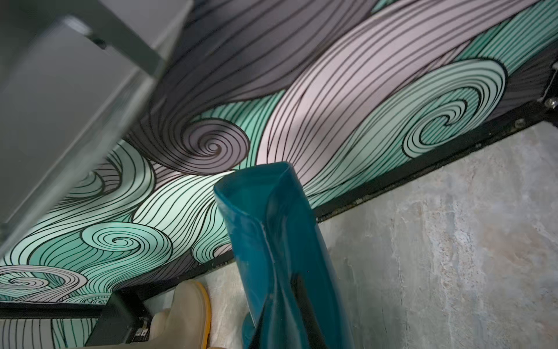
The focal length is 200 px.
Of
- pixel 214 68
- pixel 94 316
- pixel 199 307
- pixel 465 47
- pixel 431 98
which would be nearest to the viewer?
pixel 214 68

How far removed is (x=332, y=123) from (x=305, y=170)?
0.093m

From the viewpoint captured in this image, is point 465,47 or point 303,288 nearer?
point 303,288

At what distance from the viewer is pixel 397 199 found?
32.3 centimetres

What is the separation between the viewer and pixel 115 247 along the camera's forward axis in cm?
43.3

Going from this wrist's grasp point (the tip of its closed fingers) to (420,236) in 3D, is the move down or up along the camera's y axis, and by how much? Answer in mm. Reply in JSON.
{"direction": "down", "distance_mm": 35}

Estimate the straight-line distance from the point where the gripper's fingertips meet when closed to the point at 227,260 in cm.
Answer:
44.5

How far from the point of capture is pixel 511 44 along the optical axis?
0.749ft

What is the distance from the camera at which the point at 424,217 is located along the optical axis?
292mm

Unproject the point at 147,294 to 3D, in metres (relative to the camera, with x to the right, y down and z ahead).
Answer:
(-0.416, 0.346, 0.595)

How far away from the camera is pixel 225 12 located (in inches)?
6.66

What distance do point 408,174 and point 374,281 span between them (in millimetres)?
182

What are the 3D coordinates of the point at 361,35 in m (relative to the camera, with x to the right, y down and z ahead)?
(0.080, -0.131, 0.200)

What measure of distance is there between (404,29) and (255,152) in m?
0.222

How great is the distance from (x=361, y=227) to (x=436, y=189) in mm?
122

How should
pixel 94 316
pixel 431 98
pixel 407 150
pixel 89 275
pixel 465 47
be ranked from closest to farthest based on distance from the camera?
pixel 465 47 → pixel 431 98 → pixel 407 150 → pixel 89 275 → pixel 94 316

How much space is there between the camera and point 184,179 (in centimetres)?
31.6

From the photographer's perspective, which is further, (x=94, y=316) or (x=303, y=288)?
(x=94, y=316)

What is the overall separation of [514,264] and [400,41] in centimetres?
27.0

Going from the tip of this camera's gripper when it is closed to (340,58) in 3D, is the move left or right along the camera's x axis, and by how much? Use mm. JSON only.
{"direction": "right", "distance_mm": 61}

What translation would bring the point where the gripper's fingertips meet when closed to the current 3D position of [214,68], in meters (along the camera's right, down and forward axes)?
(-0.073, -0.151, 0.107)

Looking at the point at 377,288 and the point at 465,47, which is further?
the point at 377,288

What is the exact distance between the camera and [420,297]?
0.256 metres

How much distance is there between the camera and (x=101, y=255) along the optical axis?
0.447 m

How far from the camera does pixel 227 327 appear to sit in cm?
39.1

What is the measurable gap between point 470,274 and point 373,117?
219 mm

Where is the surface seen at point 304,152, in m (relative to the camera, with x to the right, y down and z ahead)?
(0.033, -0.029, 0.310)
